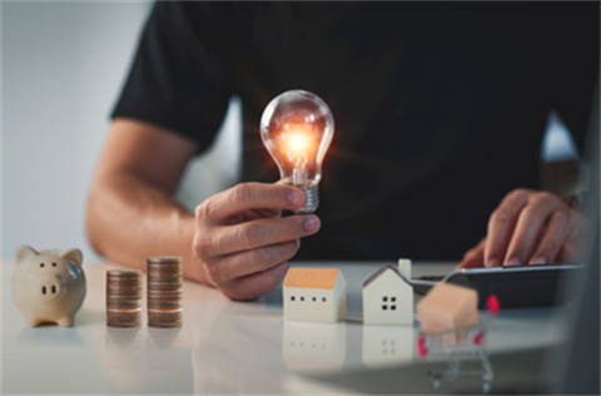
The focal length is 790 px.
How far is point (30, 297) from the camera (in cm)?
64.6
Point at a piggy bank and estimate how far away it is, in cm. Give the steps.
Pixel: (48, 286)
Edges: (43, 251), (54, 322)
Span in the image = sqrt((54 - 43)**2 + (322 - 251)**2) = 72 px
Physical span ~ 5.9 cm
Depth = focal length * physical span / span in the image = 790 * 5.9 / 72 = 64.7 cm
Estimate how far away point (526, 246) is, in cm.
80.4
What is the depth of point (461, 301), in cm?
51.9
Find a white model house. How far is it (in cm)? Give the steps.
Pixel: (314, 295)
Edges: (284, 293), (346, 297)
Span in the image = sqrt((346 - 284)**2 + (297 - 293)**2) = 62 px
Physical span ~ 5.2 cm
Depth = focal length * physical span / span in the image = 790 * 5.2 / 62 = 66.3 cm
